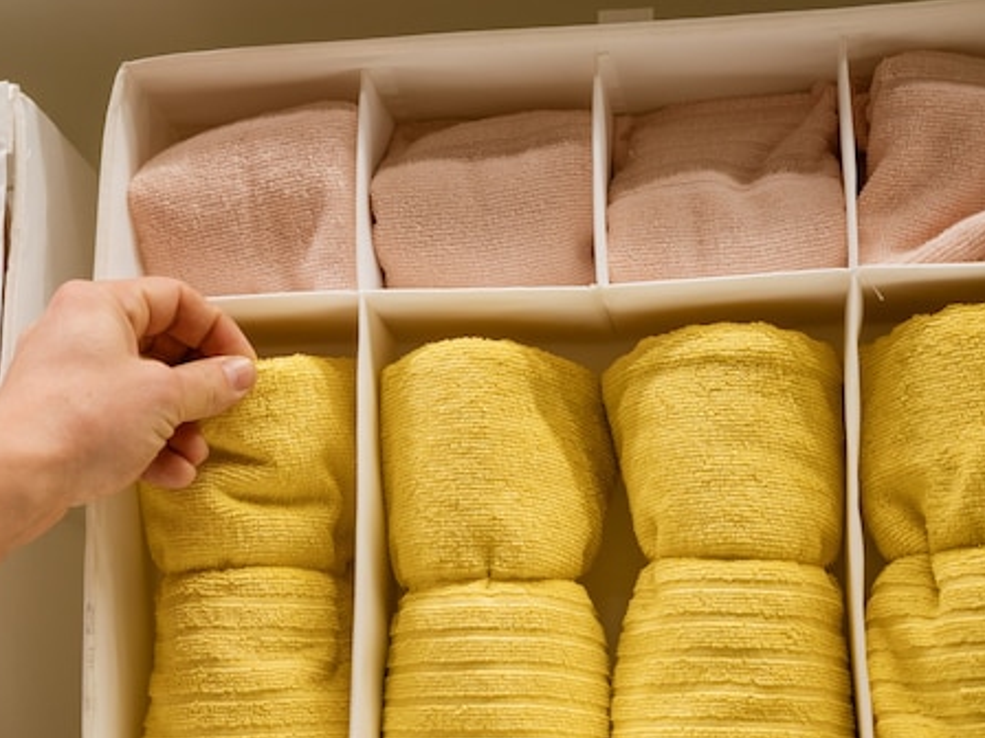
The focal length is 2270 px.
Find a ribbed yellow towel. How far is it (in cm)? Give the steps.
Location: (491, 464)
Opposite edges: (467, 339), (515, 578)
Size in pixels = sqrt((515 - 467)^2 + (578 - 339)^2) = 244 px
Real size: about 11.4 cm
Distance = focal length * real size / size in pixels = 2270 * 11.4 / 244 = 106.1 cm
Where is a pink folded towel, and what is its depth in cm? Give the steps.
Location: (728, 187)
Opposite edges: (607, 214), (838, 165)
Size in pixels = sqrt((838 - 607)^2 + (214 - 165)^2) = 236 px
Real size: about 11.4 cm
Distance = focal length * real size / size in pixels = 2270 * 11.4 / 236 = 109.7 cm
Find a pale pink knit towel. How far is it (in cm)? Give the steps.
Location: (253, 205)
Opposite edges: (135, 236), (352, 176)
Size in pixels = sqrt((352 - 135)^2 + (236 - 176)^2) = 225 px
Real size: about 11.1 cm
Distance = focal length * real size / size in pixels = 2270 * 11.1 / 225 = 112.0 cm
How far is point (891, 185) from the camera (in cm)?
106.4
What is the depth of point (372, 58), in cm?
112.1
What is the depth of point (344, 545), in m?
1.096
